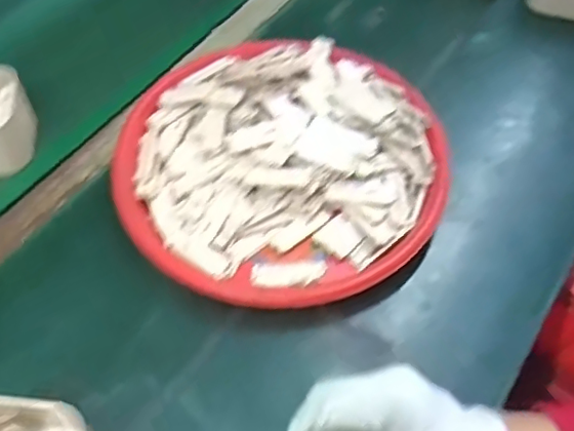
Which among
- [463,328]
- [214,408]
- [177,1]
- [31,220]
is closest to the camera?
[214,408]

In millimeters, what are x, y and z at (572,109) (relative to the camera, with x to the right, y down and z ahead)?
(292, -109, 622)

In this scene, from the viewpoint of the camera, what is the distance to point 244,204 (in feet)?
1.676

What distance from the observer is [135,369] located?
45.0 cm

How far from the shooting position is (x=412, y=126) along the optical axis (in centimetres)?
53.9

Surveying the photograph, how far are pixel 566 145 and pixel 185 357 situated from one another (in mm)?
416

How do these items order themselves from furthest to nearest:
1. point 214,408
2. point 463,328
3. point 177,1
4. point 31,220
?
point 177,1
point 31,220
point 463,328
point 214,408

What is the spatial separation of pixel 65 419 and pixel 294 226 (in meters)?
0.235

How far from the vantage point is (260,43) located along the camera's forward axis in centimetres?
62.5

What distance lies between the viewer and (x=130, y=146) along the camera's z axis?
21.41 inches

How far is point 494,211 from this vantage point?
0.551 m

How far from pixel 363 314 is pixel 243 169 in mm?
161

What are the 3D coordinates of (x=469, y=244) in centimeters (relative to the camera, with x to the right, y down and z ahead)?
(16.0, 2.6, 52.9)

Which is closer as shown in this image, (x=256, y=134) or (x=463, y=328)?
(x=463, y=328)

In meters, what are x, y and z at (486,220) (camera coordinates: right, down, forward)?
(0.180, 0.004, 0.546)

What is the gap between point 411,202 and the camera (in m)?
0.525

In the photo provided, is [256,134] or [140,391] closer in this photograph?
[140,391]

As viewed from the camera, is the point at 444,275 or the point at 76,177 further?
the point at 76,177

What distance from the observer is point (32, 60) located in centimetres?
76.9

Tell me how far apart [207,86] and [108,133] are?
0.363 feet

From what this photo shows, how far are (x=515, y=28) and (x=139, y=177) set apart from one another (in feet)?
1.518

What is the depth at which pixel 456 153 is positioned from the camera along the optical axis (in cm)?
60.8

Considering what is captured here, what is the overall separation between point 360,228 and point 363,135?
0.274 ft
